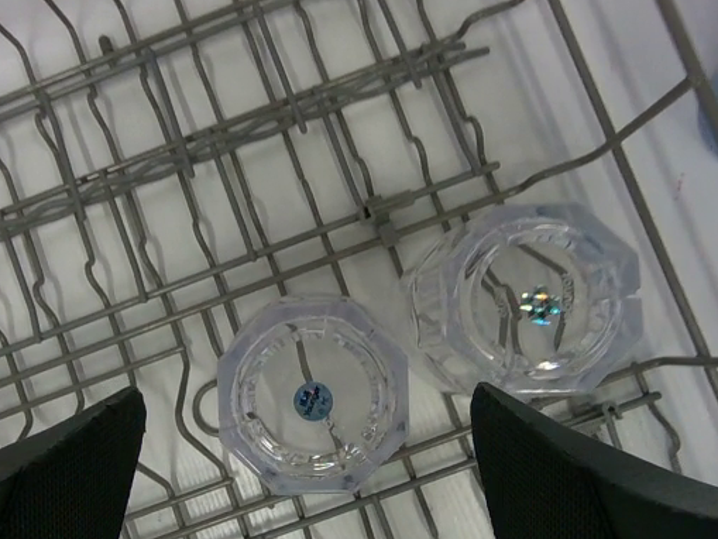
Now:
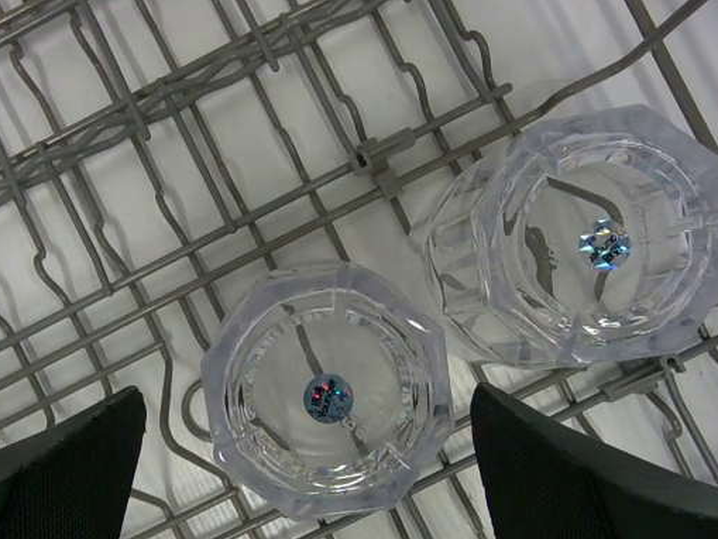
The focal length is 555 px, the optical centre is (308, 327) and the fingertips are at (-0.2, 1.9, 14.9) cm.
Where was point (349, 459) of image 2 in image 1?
[325, 450]
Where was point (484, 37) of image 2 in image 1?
[480, 122]
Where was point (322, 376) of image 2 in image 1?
[311, 383]
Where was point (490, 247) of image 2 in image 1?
[451, 298]
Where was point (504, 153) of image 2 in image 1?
[476, 223]
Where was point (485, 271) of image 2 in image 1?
[444, 317]
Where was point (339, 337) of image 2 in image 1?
[327, 355]
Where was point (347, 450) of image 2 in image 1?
[324, 444]
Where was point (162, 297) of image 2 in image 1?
[188, 308]
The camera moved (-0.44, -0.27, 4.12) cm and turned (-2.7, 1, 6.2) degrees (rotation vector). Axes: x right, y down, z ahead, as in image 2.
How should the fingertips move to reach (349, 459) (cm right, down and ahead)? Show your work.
Match in image 1: (325, 450)
Lens distortion: small
Corrected for the turn = (325, 450) rotated by (2.7, -1, -6.2) degrees = (327, 421)
Parallax in y = 421 - 459 = -38 px
Pixels from centre = 421 - 327 = 94 px
Depth = (focal length * move down - pixels from centre * move ahead) / parallax = (555 * (-0.27) - 94 * 4.12) / (-38) = (-149.85 - 387.28) / (-38) = -537.13 / (-38) = 14.1 cm
Right of the camera = (x - centre x) * depth / focal length = (349 - 308) * 14.1 / 555 = 1.0 cm
Down from the camera = (y - centre y) * depth / focal length = (459 - 327) * 14.1 / 555 = 3.4 cm
Offset = (right, down, depth) - fingertips = (1.0, 3.4, 14.1) - (-0.2, 1.9, 14.9) = (1.2, 1.5, -0.8) cm
Between the fingers? yes
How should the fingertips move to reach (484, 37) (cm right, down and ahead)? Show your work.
Match in image 1: (480, 122)
Lens distortion: small
Corrected for the turn = (480, 122) rotated by (2.7, -1, -6.2) degrees = (448, 76)
Parallax in y = 76 - 37 = 39 px
Pixels from centre = 76 - 327 = -251 px
Depth = (focal length * move down - pixels from centre * move ahead) / parallax = (555 * (-0.27) - (-251) * 4.12) / 39 = (-149.85 - (-1034.12)) / 39 = 884.27 / 39 = 22.7 cm
Right of the camera ~ 7.2 cm
Down from the camera ~ -12.1 cm
Offset = (right, down, depth) - fingertips = (7.2, -12.1, 22.7) - (-0.2, 1.9, 14.9) = (7.4, -14.0, 7.8) cm
Between the fingers? no
